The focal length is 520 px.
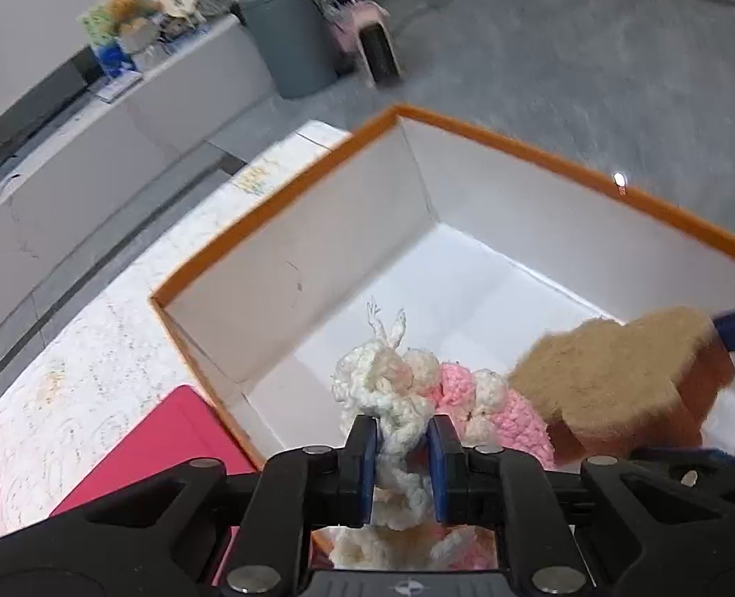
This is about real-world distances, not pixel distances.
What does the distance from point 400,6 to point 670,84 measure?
1.230 metres

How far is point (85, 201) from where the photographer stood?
1.437m

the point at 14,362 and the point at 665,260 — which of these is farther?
the point at 14,362

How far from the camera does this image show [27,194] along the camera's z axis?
130.3 centimetres

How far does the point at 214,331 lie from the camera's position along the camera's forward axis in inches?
12.71

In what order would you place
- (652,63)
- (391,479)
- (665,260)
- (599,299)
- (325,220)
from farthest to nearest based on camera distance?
(652,63)
(325,220)
(599,299)
(665,260)
(391,479)

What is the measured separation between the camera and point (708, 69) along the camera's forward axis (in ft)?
3.465

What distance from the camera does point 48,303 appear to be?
136.5 cm

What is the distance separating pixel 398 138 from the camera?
342 mm

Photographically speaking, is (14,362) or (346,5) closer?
(14,362)

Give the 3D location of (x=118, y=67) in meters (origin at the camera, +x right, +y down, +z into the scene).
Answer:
(-0.845, -0.766, 1.483)

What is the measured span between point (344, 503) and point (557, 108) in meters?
1.226

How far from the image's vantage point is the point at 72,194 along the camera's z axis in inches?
55.17

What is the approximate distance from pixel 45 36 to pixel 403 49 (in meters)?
1.201

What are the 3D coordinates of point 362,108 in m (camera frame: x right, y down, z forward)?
(-0.020, -0.533, 1.401)

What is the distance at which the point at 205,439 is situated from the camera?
19.3cm

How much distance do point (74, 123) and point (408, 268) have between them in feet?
4.964
